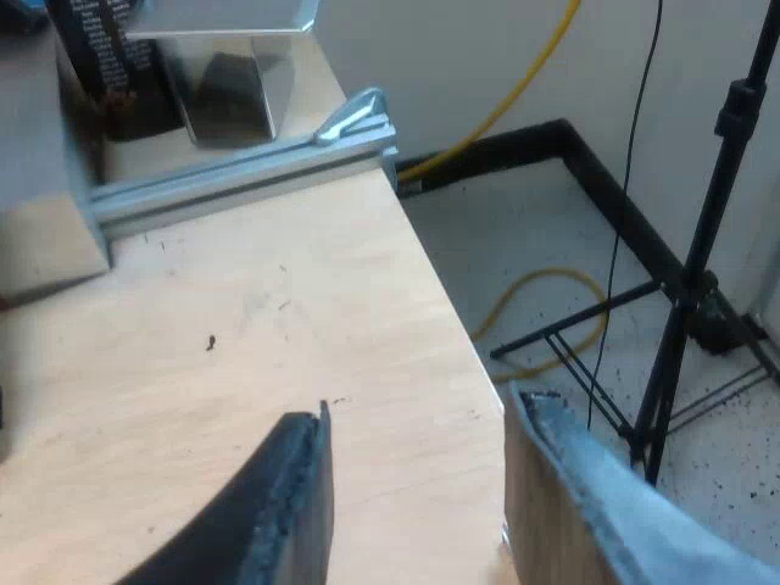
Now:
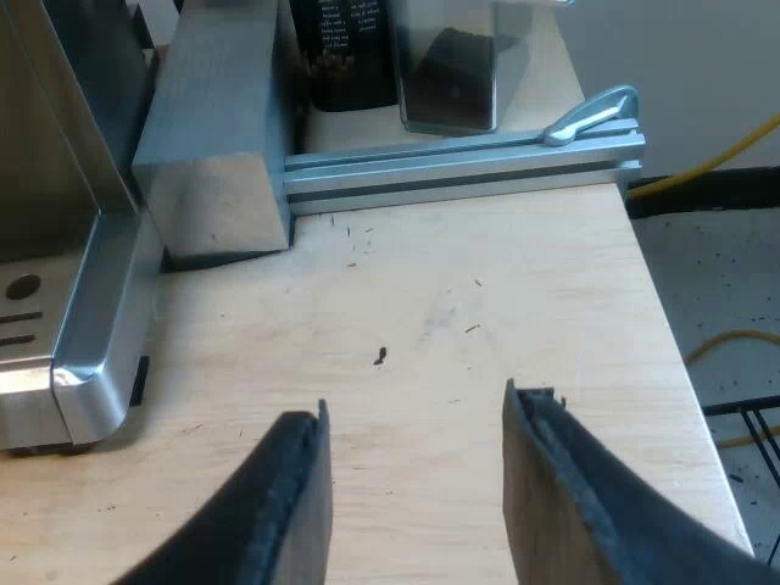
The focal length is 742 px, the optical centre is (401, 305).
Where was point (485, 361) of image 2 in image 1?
[298, 329]
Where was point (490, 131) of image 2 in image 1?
[271, 139]
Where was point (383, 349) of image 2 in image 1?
[212, 337]
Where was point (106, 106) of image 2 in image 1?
out of view
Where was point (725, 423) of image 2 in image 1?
[536, 350]
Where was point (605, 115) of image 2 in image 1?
[361, 114]
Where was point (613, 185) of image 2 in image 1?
[380, 170]
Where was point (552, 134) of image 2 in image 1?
[321, 136]
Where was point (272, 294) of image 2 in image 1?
[103, 311]
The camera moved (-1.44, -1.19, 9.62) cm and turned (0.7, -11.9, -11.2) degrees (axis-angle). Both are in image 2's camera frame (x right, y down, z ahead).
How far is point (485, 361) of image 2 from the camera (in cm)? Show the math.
Same point in image 1: (298, 329)
Lens distortion: small
Corrected for the turn = (298, 329) rotated by (-0.7, 11.9, 11.2) degrees = (448, 333)
Shift in x = 448 - 485 = -37 px
Pixels from centre = 448 - 401 = 47 px
Depth = (focal length · move right - pixels from centre · move ahead) / shift = (742 · (-1.44) - 47 · 9.62) / (-37) = (-1068.48 - 452.14) / (-37) = -1520.62 / (-37) = 41.1 cm
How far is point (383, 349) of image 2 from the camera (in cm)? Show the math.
Same point in image 1: (212, 337)
Lens distortion: small
Corrected for the turn = (212, 337) rotated by (-0.7, 11.9, 11.2) degrees = (366, 324)
Shift in y = 324 - 349 = -25 px
Pixels from centre = 324 - 305 = 19 px
Depth = (focal length · move down - pixels from centre · move ahead) / shift = (742 · (-1.19) - 19 · 9.62) / (-25) = (-882.98 - 182.78) / (-25) = -1065.76 / (-25) = 42.6 cm
